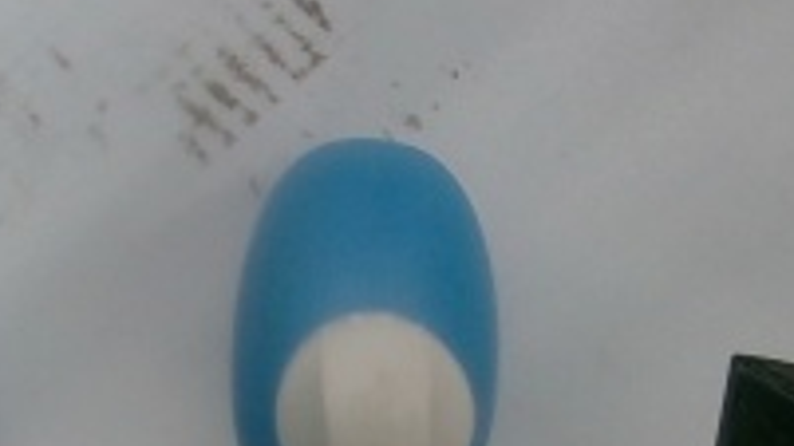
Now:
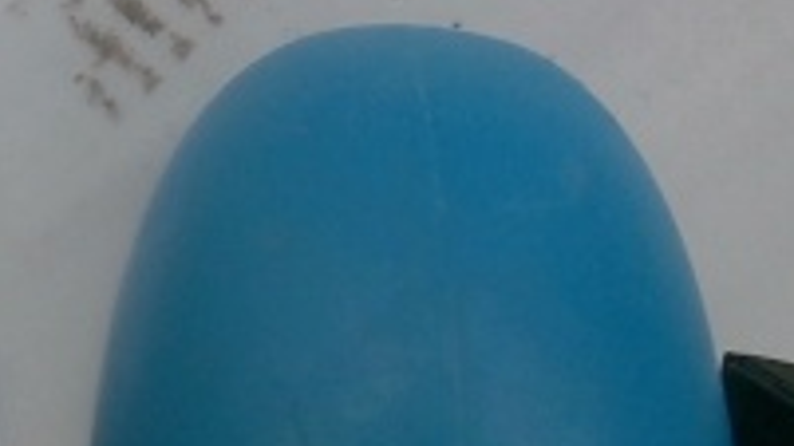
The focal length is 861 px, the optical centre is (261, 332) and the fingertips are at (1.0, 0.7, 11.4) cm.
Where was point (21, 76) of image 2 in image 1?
[143, 135]
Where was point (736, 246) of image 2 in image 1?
[634, 266]
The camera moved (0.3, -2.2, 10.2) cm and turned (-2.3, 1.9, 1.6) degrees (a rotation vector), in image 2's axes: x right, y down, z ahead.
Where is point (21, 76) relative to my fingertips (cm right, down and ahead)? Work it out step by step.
In image 1: (143, 135)
Lens distortion: small
Corrected for the turn = (143, 135) rotated by (2.3, -1.9, -1.6) degrees = (106, 101)
Disparity in x = 106 - 21 = 85 px
Pixels from centre = 106 - 261 = -155 px
Depth = (focal length × move right - pixels from centre × move ahead) / disparity = (861 × 0.3 - (-155) × 10.2) / 85 = (258.3 - (-1581)) / 85 = 1839.3 / 85 = 21.6 cm
Right of the camera = (x - centre x) × depth / focal length = (21 - 261) × 21.6 / 861 = -6.0 cm
Down from the camera = (y - centre y) × depth / focal length = (76 - 332) × 21.6 / 861 = -6.4 cm
From the fingertips = (right, down, depth) - fingertips = (-6.0, -6.4, 21.6) - (1.0, 0.7, 11.4) = (-7.0, -7.1, 10.2) cm
Would closing now pinch that exact spot? no
